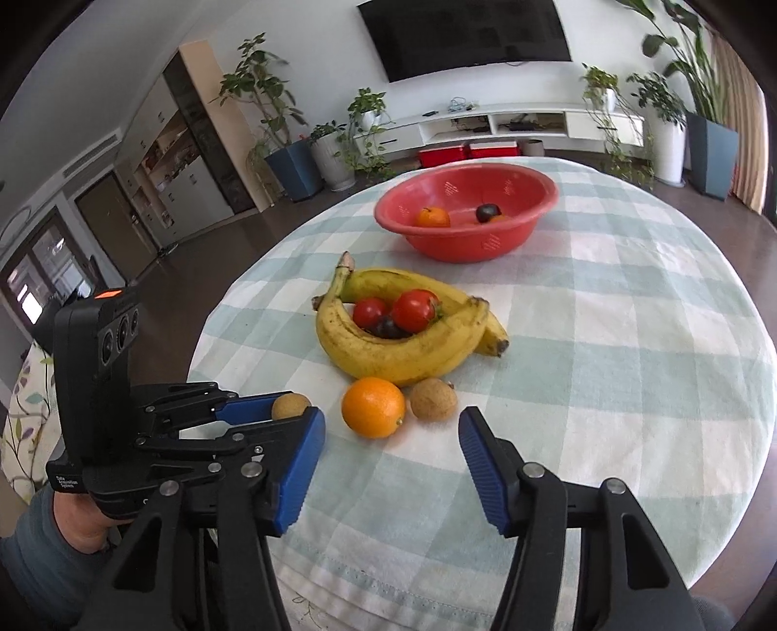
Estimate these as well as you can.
Q1. Suppose the small tan fruit at <432, 397> and the dark fruit at <486, 211> were aligned directly in front of the lens, one behind the other. Which would hide the other, the dark fruit at <486, 211> or the small tan fruit at <432, 397>?
A1. the small tan fruit

Q2. Is it false that the small tan fruit at <432, 397> is closer to the camera than the dark fruit at <486, 211>?
A2. no

